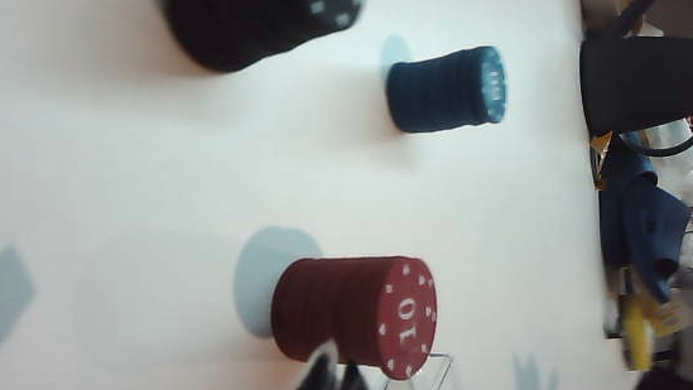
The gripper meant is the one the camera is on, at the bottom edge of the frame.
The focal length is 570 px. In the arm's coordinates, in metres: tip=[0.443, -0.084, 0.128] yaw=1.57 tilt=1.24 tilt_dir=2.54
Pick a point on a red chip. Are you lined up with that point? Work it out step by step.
Red chip: pixel (373, 304)
Where the gripper would land if lowered straight down: (33, 374)
Error right in the picture ~ 0.081 m
Error up in the picture ~ 0.024 m
Picture right, in the arm's axes = (cos(yaw), sin(yaw)) = (cos(1.57), sin(1.57)) = (0.001, 1.000)
Picture up, in the arm's axes = (-sin(yaw), cos(yaw)) = (-1.000, 0.001)
Move = error right * picture right + error up * picture up = 0.081 * (0.001, 1.000) + 0.024 * (-1.000, 0.001) = (-0.024, 0.081) m
Goal = tip + move = (0.443, -0.084) + (-0.024, 0.081) = (0.419, -0.003) m
Length of the move = sqrt((-0.024)**2 + 0.081**2) = 0.084 m
Lined up (within 0.02 m)? 0.084 >= 0.02, so no
